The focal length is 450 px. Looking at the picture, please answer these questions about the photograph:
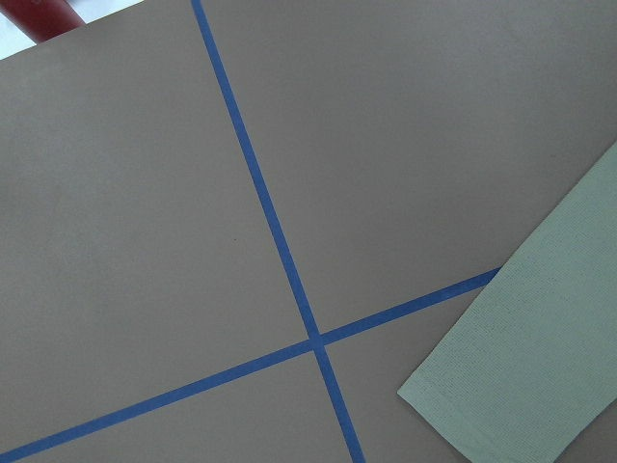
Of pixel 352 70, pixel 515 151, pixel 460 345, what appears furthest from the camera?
pixel 352 70

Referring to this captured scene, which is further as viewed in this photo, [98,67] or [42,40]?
[42,40]

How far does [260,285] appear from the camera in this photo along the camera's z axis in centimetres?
40.5

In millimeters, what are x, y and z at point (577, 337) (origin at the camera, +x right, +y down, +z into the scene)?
(222, 85, 370)

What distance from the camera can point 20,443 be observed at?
0.399 metres

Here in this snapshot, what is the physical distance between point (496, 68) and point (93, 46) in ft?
1.345

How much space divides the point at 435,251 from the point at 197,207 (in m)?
0.223

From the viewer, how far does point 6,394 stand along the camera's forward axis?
1.341ft

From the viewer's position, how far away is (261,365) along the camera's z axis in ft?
1.283

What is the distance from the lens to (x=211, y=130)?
440 mm

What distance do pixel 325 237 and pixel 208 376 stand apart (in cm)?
16.0

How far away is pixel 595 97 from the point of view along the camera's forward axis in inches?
16.08

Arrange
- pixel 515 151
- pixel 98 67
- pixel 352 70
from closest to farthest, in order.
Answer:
pixel 515 151 → pixel 352 70 → pixel 98 67

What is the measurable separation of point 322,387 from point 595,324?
233 mm

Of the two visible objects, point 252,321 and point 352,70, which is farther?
point 352,70

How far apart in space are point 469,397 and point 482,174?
194 mm

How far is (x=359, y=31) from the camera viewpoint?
17.55 inches

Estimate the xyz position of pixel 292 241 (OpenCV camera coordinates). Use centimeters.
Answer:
(-1.5, 0.7, 41.0)

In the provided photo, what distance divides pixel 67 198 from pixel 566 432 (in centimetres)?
49.2

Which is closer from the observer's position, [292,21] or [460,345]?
[460,345]

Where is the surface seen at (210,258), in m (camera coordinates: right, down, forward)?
(-0.091, 0.023, 0.414)

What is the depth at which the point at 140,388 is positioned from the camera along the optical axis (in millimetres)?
398

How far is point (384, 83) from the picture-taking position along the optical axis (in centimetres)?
43.2
